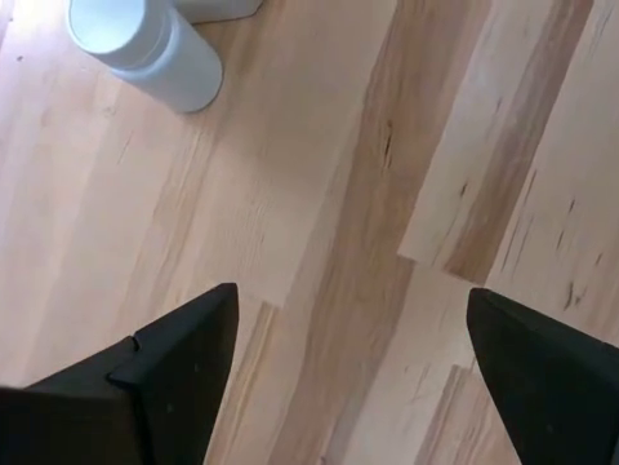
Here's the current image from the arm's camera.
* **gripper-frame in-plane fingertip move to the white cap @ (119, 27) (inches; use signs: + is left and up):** [+3.5, +3.0]
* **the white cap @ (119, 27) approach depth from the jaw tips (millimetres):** 81
